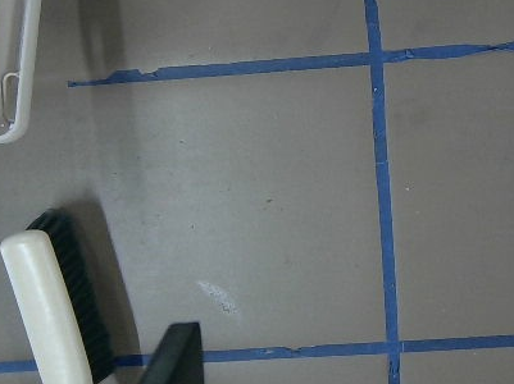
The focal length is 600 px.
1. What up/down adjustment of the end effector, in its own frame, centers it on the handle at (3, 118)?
Up 3 cm
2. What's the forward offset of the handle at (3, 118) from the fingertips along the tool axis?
Approximately 25 cm
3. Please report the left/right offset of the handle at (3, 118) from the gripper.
Left 24 cm
